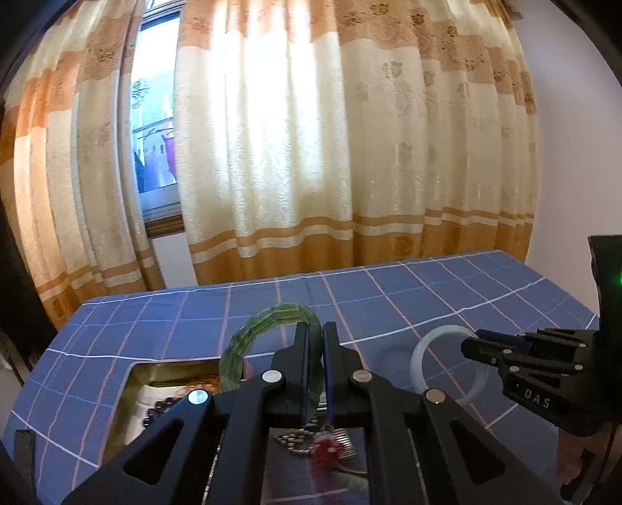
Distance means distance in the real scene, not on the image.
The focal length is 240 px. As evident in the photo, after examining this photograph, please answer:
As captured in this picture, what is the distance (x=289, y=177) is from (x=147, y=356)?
581mm

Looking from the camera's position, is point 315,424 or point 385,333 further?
point 385,333

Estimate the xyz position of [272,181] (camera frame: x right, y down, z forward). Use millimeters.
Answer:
(-120, -257, 664)

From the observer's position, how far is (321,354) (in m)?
0.109

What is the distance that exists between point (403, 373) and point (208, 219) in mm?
676

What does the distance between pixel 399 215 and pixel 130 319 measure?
0.837m

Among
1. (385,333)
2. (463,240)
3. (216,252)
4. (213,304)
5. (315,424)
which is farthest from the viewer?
(463,240)

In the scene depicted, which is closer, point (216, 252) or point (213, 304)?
point (213, 304)

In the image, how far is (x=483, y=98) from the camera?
2.197 ft

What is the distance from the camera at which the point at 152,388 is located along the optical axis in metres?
0.212

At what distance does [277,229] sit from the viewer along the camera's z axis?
72.5cm

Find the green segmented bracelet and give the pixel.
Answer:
[266,326]

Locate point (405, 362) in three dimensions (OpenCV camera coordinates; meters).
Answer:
(0.111, 0.113, 0.257)

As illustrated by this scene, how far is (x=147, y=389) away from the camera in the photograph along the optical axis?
20.9 cm

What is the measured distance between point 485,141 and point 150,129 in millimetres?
1769

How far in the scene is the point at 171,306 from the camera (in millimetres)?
375

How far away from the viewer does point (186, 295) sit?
406mm

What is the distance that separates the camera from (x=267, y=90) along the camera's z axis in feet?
1.790
